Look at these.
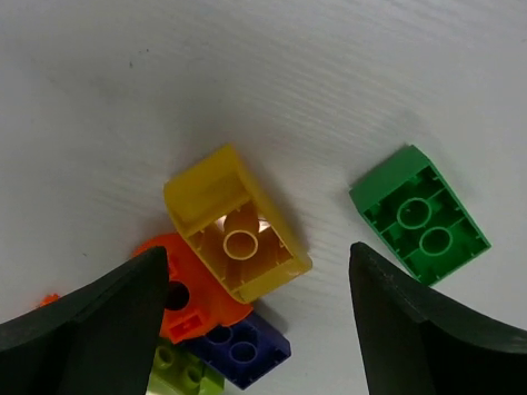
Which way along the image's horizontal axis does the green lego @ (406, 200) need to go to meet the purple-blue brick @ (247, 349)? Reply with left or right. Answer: Left
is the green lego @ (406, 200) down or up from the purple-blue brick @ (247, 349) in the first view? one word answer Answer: Up
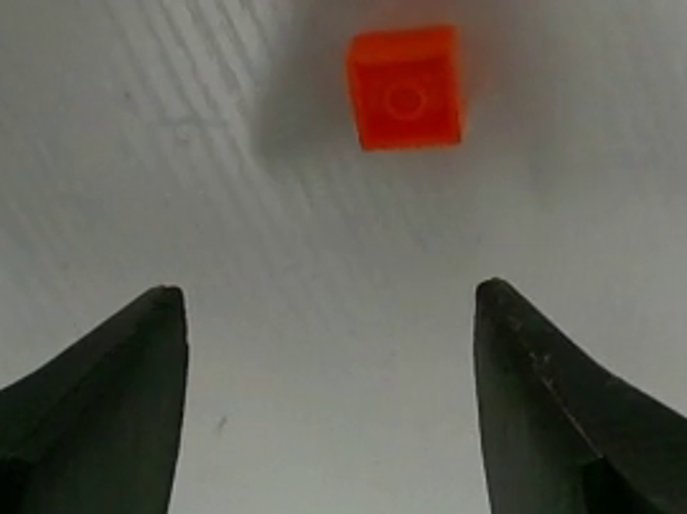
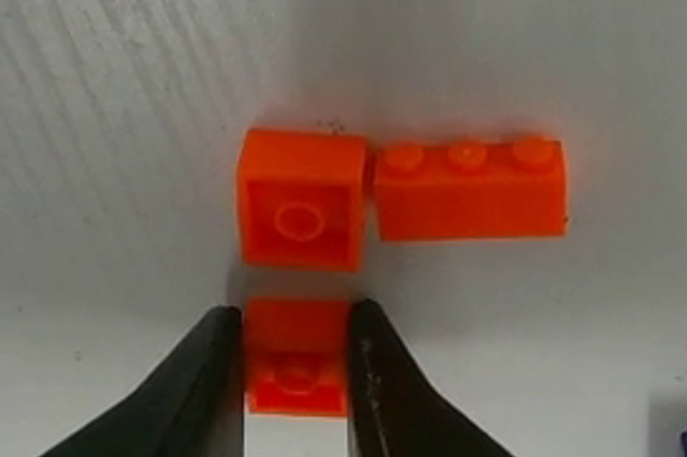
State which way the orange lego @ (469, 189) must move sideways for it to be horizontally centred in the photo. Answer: Left
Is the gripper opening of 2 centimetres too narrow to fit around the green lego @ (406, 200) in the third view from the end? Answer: Yes
